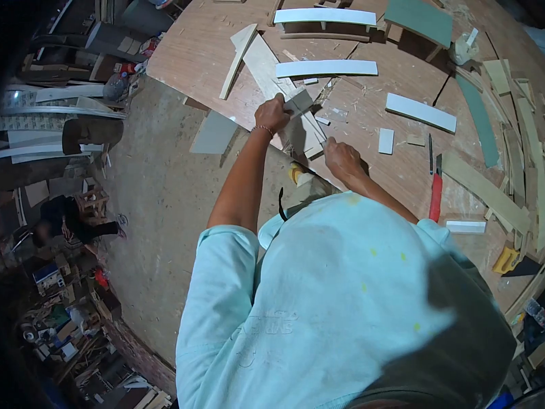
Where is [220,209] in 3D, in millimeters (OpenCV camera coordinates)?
(-72, 7, 287)

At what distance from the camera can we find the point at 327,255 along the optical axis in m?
0.230

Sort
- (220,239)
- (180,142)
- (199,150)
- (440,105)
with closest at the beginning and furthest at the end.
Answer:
(220,239)
(440,105)
(199,150)
(180,142)

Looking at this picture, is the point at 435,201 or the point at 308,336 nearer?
the point at 308,336

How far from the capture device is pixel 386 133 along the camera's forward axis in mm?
431

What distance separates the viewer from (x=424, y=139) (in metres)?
0.402

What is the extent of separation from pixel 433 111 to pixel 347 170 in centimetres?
29.4

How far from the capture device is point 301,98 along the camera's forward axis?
1.470 feet

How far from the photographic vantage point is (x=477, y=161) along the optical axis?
35.3cm

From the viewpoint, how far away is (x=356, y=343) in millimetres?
140

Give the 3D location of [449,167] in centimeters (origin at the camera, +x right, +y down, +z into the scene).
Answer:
(45.0, -10.4, 39.1)

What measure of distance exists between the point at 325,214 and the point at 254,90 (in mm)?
425

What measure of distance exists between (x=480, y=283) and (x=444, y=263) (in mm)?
57

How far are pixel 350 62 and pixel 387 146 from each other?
24.4 centimetres

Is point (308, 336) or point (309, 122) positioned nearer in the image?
point (308, 336)

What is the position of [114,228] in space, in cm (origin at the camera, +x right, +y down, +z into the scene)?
(-209.8, 27.7, 216.2)

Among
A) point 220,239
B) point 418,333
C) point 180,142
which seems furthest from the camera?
point 180,142

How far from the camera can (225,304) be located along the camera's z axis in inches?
7.57

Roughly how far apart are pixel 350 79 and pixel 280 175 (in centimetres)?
89.3

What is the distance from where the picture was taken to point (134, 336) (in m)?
2.367

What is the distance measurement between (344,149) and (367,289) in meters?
0.305

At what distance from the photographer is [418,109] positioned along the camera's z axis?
378 millimetres

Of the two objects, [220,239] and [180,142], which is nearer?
[220,239]
